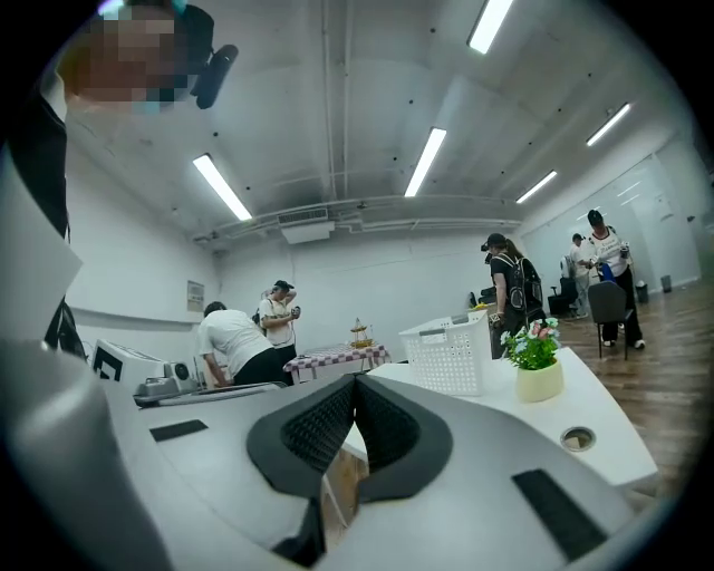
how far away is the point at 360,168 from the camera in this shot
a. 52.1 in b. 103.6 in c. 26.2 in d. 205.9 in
b.
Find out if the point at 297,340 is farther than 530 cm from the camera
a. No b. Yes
a.
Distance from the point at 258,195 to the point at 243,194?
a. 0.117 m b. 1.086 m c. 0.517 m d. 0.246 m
d.
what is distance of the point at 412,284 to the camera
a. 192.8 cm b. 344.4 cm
b.
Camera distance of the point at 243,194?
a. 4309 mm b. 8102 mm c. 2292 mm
c.
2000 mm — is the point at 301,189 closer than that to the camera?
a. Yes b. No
b.
